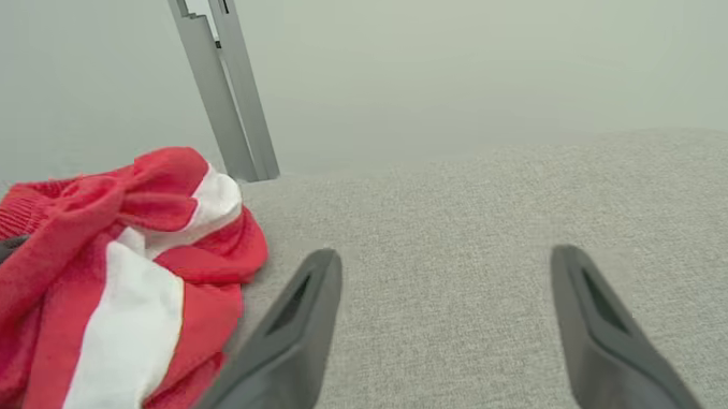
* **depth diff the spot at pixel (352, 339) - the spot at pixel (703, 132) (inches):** -7.8
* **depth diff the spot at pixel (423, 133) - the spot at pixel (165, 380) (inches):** 21.2
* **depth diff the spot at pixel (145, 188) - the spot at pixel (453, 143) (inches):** -19.1
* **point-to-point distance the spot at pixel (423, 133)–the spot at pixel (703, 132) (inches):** 14.8
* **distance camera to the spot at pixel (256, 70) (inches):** 28.6
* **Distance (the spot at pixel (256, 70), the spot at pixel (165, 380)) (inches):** 22.1
